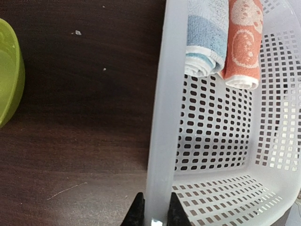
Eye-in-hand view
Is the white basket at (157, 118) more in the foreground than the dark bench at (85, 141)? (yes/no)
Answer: Yes
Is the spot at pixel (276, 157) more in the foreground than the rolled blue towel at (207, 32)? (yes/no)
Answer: No
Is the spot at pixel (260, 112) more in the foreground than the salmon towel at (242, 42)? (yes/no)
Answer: No
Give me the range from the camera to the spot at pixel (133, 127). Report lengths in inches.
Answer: 6.8in
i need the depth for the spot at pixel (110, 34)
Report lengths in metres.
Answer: 0.160m
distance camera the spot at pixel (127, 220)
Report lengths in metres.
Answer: 0.063m
